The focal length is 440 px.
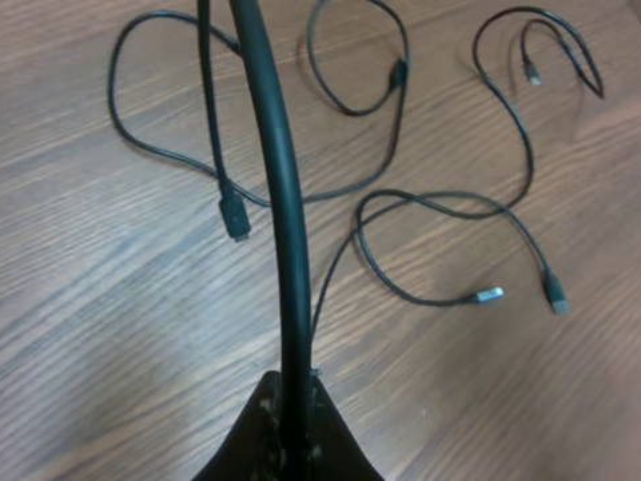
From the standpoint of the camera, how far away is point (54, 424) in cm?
29.9

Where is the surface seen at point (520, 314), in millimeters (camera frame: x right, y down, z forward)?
(208, 78, 465)

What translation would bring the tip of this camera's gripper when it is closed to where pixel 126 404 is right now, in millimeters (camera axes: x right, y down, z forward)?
(-141, 90, 223)

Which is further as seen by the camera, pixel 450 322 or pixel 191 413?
pixel 450 322

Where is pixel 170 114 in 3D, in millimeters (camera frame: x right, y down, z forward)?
(-135, -113, 381)

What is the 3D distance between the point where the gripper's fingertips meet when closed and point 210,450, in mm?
282

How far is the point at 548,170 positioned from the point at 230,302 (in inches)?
15.97

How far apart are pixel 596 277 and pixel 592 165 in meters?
0.143

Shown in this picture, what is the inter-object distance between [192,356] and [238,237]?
0.106 m

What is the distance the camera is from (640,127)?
606mm

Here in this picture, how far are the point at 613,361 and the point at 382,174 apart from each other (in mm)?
334

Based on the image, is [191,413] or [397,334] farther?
[397,334]

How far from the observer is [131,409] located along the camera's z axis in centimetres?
31.9

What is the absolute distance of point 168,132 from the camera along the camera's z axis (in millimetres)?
376

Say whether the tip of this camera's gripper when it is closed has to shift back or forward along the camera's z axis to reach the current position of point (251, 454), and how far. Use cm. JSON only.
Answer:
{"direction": "back", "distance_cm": 3.3}

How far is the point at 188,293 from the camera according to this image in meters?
0.352

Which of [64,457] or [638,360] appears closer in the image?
[64,457]

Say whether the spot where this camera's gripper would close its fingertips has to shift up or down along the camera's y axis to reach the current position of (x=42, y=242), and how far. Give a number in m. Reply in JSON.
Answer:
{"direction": "up", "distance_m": 0.032}

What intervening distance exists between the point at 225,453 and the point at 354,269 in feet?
1.149

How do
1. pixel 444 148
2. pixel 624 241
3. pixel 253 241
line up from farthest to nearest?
1. pixel 624 241
2. pixel 444 148
3. pixel 253 241

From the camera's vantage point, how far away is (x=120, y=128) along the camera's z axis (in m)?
0.359

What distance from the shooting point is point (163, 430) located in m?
0.323

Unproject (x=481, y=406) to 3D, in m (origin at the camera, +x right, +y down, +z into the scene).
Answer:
(0.154, 0.160, 0.425)

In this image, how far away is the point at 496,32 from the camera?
550 millimetres

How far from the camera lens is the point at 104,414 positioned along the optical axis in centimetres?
31.2

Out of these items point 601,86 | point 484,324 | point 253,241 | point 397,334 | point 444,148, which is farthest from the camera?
point 601,86

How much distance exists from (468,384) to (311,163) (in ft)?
0.854
